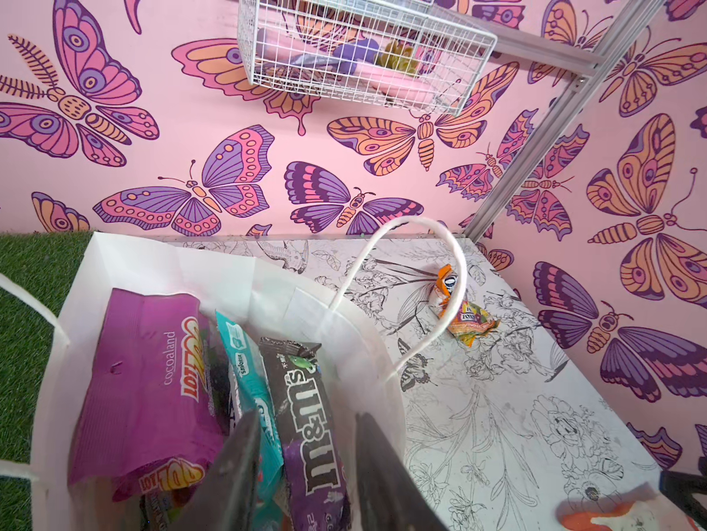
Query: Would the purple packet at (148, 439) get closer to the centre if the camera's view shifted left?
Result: Yes.
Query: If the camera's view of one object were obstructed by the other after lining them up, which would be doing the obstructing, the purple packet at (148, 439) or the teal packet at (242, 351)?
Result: The purple packet.
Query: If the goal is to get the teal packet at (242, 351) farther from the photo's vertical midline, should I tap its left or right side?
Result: Right.
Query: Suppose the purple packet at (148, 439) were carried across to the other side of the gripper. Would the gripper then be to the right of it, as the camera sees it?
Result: No.
